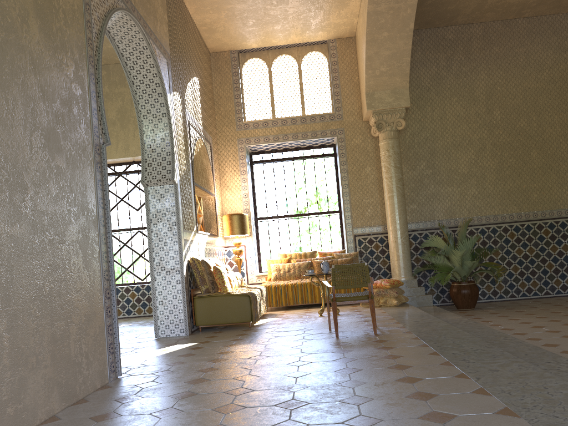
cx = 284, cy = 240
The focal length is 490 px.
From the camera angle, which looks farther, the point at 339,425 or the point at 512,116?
the point at 512,116

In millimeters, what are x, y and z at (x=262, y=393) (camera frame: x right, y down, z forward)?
(-227, 1584, 5082)

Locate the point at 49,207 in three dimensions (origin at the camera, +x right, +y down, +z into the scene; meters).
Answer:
(-2.46, -0.35, 5.14)

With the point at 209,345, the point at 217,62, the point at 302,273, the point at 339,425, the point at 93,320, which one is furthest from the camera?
the point at 217,62

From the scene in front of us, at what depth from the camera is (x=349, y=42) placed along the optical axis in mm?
14985

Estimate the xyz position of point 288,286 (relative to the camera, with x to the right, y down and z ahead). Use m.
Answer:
(0.13, 1.27, 13.50)

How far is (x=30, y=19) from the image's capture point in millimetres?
5104

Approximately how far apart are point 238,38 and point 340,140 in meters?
4.24

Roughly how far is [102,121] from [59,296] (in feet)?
8.77

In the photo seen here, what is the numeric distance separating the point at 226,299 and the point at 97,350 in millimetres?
4439

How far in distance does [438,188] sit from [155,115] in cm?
865

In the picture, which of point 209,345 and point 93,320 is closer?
point 93,320

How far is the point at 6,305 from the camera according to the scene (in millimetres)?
4304

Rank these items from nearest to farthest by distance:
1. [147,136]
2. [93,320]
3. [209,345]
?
1. [93,320]
2. [209,345]
3. [147,136]

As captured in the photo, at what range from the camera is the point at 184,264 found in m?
10.2

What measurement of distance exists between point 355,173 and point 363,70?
2950 mm

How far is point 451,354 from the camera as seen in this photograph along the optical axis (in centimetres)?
619

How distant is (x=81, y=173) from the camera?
5.94m

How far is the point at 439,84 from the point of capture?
14.8 meters

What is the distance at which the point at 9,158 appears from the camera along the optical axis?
4.53 metres

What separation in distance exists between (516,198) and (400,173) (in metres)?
3.67

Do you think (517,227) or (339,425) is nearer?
(339,425)

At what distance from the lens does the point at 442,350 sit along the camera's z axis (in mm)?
6436
